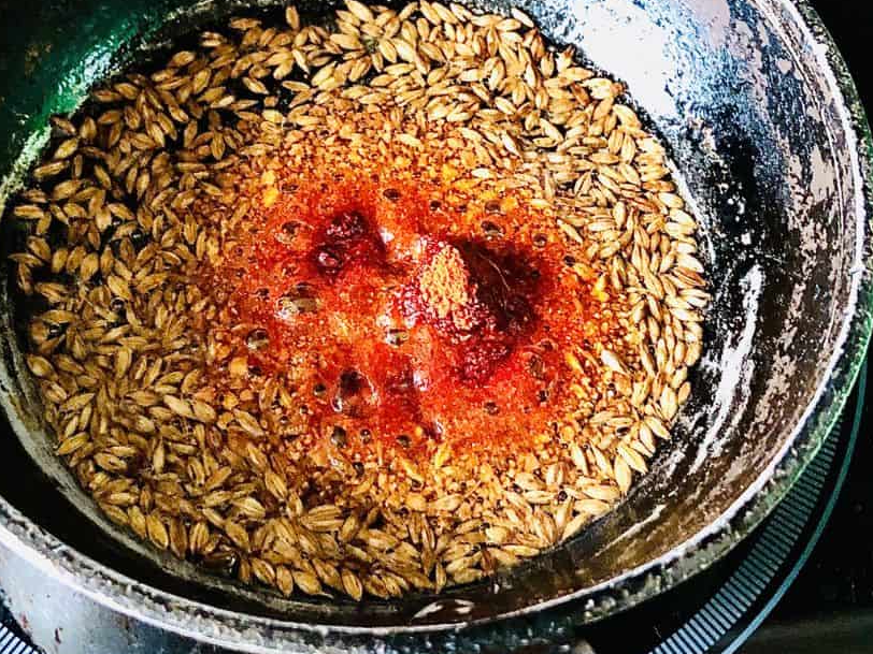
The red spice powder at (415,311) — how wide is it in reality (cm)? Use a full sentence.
Side to side, the width of the red spice powder at (415,311) is about 5.4 cm.
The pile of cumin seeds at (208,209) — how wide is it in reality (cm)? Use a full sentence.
Side to side, the width of the pile of cumin seeds at (208,209) is about 8.5 cm.
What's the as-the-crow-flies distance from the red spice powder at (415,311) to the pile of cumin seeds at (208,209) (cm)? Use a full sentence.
From the red spice powder at (415,311) to the pile of cumin seeds at (208,209) it is 3.8 cm.
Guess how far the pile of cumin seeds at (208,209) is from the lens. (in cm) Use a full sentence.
The estimated depth of the pile of cumin seeds at (208,209) from the camera is 27.6 cm.
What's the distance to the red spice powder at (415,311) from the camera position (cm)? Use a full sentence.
Looking through the camera, the red spice powder at (415,311) is about 25.8 cm away.
